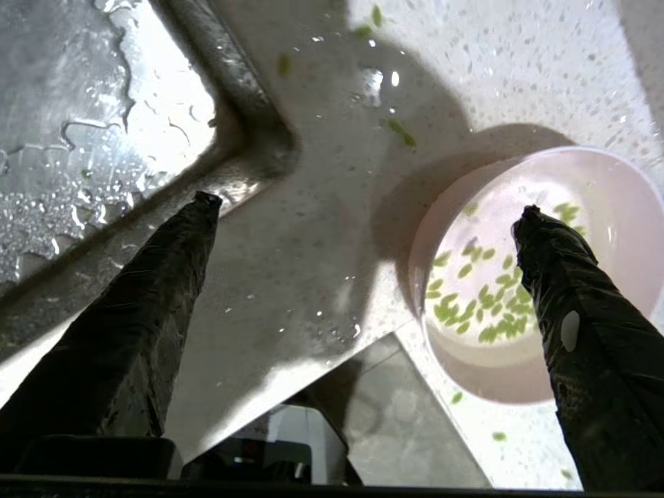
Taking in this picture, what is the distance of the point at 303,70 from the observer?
8.22 inches

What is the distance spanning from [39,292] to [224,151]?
4.62 inches

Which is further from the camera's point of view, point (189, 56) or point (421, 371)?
point (421, 371)

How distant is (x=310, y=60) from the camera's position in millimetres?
208

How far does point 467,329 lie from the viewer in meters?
0.264

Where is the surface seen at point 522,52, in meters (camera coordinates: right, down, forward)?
(0.098, -0.101, 0.233)

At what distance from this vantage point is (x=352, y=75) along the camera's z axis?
0.705ft

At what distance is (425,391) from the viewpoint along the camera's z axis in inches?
10.96

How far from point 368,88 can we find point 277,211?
7.4 centimetres

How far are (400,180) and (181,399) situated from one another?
16.3 centimetres

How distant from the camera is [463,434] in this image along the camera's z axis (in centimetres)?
29.3

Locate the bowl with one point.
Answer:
[607,228]

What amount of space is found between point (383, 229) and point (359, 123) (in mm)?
56

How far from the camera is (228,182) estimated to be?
218 millimetres

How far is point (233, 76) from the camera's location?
0.204 metres

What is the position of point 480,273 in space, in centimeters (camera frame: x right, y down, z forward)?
(8.4, 1.4, 25.6)
